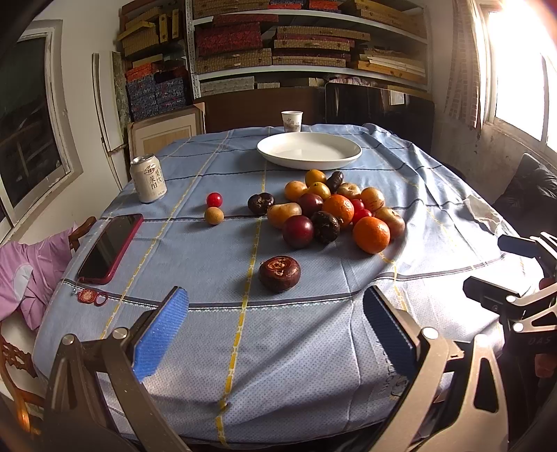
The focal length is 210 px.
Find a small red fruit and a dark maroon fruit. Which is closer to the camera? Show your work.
Small red fruit: pixel (213, 200), depth ≈ 34.0 cm
Dark maroon fruit: pixel (279, 273), depth ≈ 19.7 cm
Comparison: 19.7 < 34.0
Closer to the camera: dark maroon fruit
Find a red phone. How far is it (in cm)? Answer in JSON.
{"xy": [99, 266], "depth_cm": 23.6}
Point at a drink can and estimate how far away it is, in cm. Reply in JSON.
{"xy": [146, 171], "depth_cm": 34.5}
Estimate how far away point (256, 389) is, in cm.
11.9
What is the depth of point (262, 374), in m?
0.125
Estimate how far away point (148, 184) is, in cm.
36.0
